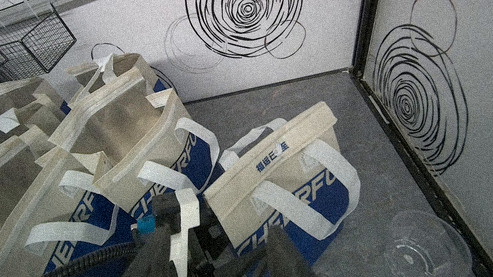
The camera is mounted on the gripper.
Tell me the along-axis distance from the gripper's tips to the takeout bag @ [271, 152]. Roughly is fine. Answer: 0.16 m
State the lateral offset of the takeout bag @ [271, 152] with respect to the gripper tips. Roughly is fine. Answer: right 0.06 m
